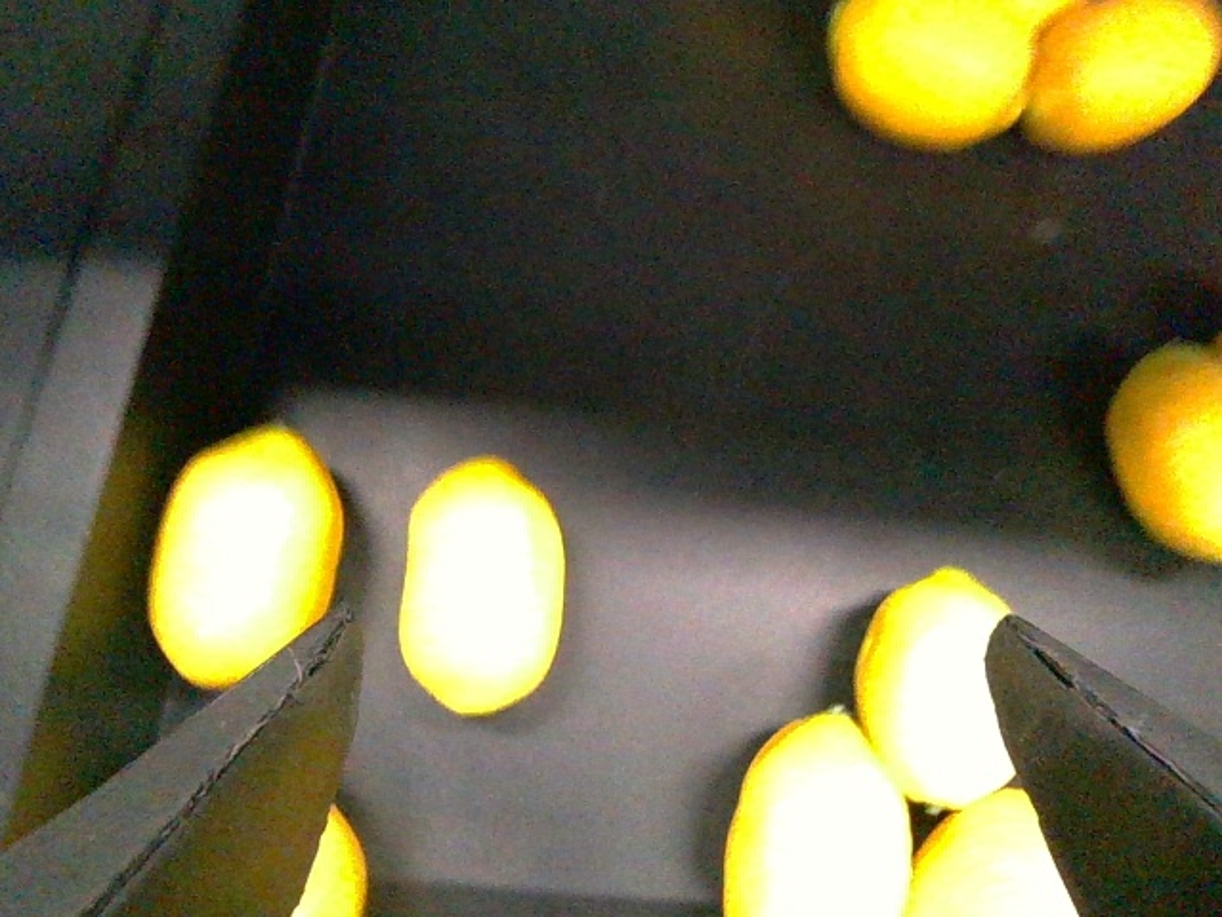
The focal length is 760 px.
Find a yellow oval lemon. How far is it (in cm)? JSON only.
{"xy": [482, 612], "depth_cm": 23.7}
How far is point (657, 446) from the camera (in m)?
0.30
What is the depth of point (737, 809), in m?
0.24
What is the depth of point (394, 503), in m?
0.29
